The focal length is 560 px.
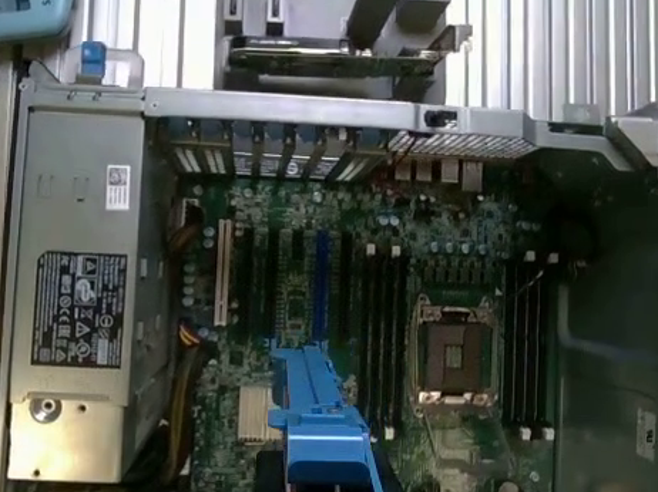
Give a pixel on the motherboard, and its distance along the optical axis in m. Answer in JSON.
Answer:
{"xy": [393, 332], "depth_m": 0.476}

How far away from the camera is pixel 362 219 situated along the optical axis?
18.87 inches

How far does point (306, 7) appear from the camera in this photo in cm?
49.7

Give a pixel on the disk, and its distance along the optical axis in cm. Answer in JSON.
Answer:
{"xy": [318, 468], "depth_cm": 10.7}

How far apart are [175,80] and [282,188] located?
13.5 cm

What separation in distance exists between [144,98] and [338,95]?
8.73 inches

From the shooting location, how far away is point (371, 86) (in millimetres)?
501

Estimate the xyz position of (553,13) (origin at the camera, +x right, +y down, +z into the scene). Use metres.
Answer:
(0.207, -0.217, 0.541)

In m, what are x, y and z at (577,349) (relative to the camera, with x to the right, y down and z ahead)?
(0.203, 0.085, 0.478)

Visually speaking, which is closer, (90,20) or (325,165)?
(325,165)

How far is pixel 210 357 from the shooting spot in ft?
1.281

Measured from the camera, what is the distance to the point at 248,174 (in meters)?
0.458

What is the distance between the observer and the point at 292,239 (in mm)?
467

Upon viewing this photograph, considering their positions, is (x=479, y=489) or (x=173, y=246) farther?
(x=479, y=489)

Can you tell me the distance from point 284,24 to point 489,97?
7.75 inches

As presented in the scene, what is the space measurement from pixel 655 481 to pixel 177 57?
479 mm

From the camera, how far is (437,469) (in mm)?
476

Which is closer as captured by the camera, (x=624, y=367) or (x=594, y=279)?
(x=624, y=367)

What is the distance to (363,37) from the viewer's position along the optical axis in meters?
0.498
